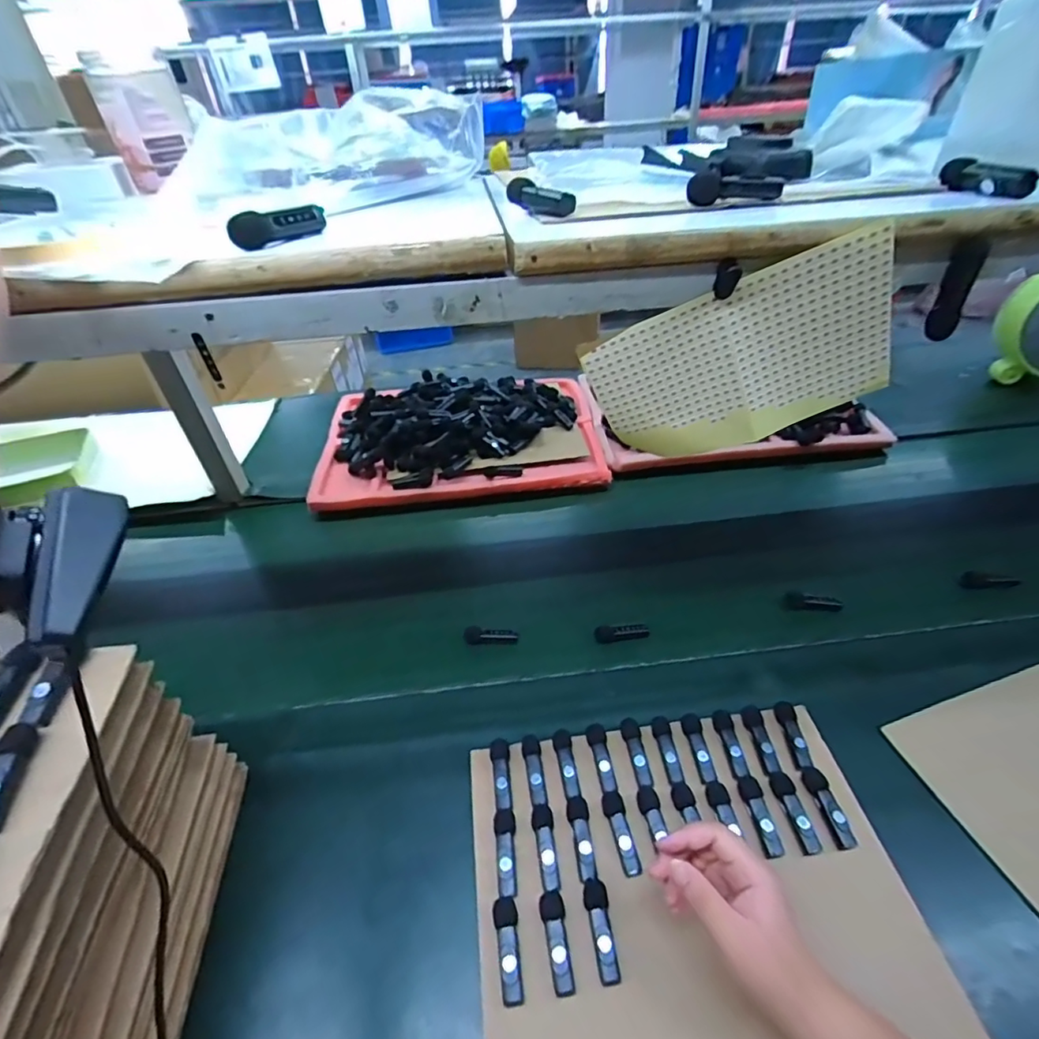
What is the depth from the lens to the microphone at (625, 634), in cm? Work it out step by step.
Edges: (593, 635), (650, 632)
Actual size across the view ≈ 7.0 cm
Size in the image = √((650 - 593)² + (635 - 632)²) = 57 px
Focal length ≈ 520 px
Depth = focal length · actual size / size in the image = 520 · 7.0 / 57 = 63.9 cm
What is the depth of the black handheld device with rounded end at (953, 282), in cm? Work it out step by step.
Edges: (978, 235), (932, 341)
Actual size across the view ≈ 7.8 cm
Size in the image = √((978 - 932)² + (341 - 235)²) = 116 px
Depth = focal length · actual size / size in the image = 520 · 7.8 / 116 = 35.0 cm
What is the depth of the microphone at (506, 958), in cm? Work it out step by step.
Edges: (504, 896), (512, 1007)
Actual size across the view ≈ 8.6 cm
Size in the image = √((512 - 504)² + (1007 - 896)²) = 111 px
Depth = focal length · actual size / size in the image = 520 · 8.6 / 111 = 40.3 cm
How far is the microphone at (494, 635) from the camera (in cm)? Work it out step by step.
Edges: (463, 635), (518, 635)
Actual size across the view ≈ 6.9 cm
Size in the image = 518 - 463 = 55 px
Depth = focal length · actual size / size in the image = 520 · 6.9 / 55 = 65.2 cm
